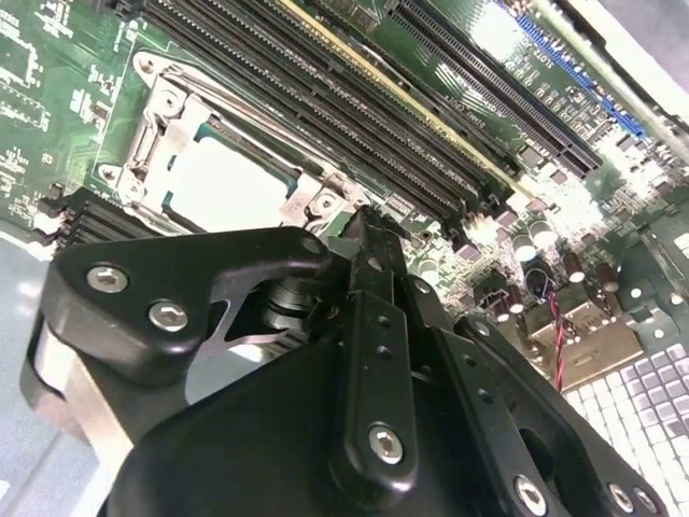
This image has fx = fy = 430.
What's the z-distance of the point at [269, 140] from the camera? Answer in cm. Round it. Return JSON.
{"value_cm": 16}
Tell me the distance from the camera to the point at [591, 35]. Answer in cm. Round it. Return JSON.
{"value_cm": 7}
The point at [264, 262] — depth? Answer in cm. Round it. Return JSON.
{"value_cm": 10}
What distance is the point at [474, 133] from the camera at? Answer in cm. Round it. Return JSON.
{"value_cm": 15}
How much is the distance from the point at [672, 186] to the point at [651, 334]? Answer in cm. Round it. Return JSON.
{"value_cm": 6}
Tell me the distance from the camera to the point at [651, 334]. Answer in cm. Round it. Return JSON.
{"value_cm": 16}
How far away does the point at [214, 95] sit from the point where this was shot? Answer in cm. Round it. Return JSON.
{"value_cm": 15}
